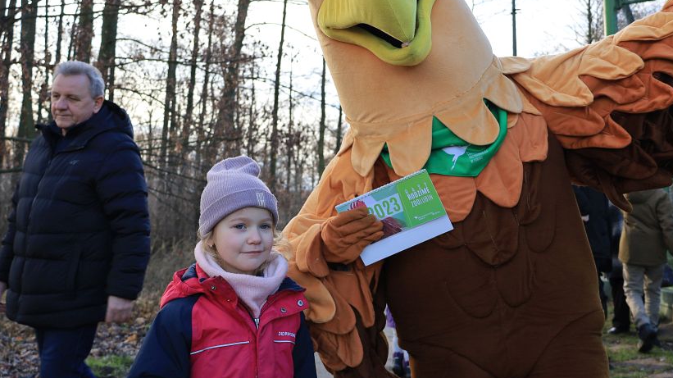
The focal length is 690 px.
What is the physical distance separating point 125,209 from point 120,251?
0.20 m

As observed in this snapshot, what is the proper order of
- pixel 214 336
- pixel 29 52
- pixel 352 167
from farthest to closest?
pixel 29 52, pixel 352 167, pixel 214 336

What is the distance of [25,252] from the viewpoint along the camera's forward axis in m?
3.44

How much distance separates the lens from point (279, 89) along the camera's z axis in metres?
16.0

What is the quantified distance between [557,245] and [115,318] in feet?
6.84

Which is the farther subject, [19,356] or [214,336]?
[19,356]

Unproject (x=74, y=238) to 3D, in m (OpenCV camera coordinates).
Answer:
(-1.24, 0.23, 3.37)

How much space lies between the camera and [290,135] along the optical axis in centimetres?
1234

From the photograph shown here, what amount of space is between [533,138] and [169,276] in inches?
342

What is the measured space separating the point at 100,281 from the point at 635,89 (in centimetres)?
252

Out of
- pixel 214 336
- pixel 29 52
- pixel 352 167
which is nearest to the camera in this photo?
pixel 214 336

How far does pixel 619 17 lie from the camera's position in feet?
25.7

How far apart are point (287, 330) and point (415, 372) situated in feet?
1.68

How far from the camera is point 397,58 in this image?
2.29 meters

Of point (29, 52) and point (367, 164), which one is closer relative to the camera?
point (367, 164)

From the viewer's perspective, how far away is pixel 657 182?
8.07 ft

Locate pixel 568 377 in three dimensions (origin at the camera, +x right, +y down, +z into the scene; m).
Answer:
(0.73, 0.60, 2.18)

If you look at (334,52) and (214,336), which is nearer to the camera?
(214,336)

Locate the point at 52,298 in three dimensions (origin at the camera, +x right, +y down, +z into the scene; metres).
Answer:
(-1.32, 0.51, 3.31)

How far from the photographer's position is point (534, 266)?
2.25 m

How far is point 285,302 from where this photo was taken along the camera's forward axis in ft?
7.14

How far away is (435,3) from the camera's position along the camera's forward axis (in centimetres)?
245

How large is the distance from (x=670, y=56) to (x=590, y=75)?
0.86 feet
